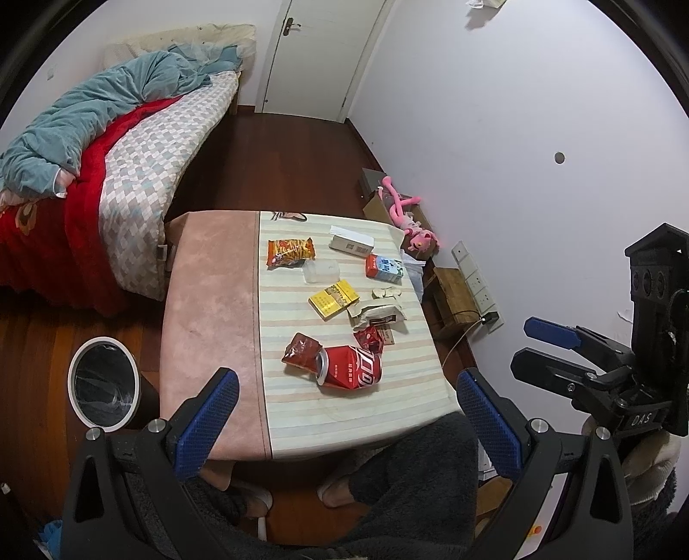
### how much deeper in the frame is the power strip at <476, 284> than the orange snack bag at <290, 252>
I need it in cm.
48.8 centimeters

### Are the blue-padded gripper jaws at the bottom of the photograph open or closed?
They are open

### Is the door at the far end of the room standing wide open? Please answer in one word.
No

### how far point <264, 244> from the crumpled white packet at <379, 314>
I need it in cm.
30.1 centimeters

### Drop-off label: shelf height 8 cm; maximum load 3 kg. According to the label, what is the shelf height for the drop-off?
8 cm

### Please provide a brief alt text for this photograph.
Bedroom table with assorted packaging

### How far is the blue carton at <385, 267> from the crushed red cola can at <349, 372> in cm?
28.2 centimeters

